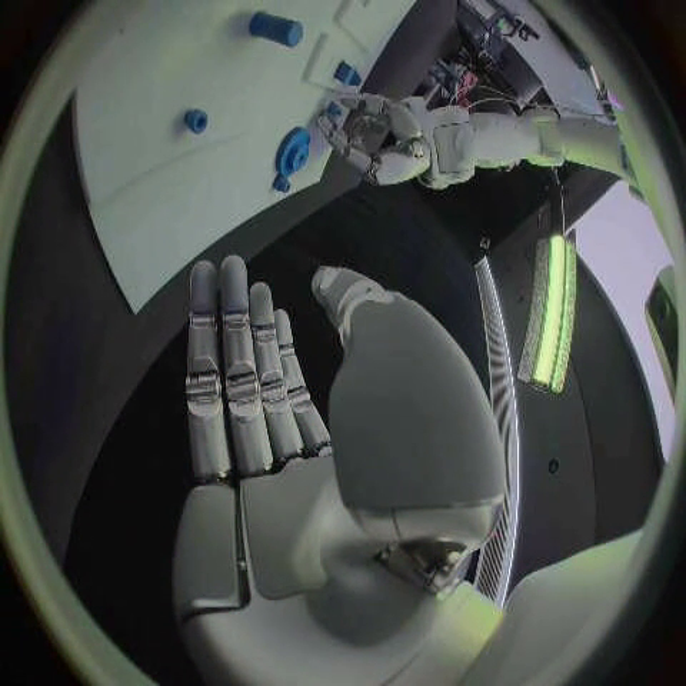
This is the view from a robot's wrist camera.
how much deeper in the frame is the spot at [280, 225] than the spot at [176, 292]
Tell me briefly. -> 171mm more distance.
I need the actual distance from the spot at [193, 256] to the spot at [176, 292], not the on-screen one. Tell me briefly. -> About 51mm.
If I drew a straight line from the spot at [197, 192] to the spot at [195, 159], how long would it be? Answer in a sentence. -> That's roughly 33mm.
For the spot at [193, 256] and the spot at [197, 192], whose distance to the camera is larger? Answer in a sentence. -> My answer is the spot at [193, 256].
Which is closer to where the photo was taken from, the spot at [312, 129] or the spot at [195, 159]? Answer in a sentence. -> It looks like the spot at [195, 159] is nearer.
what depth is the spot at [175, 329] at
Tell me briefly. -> 224mm from the camera.
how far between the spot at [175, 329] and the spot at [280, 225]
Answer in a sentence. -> They're about 261mm apart.
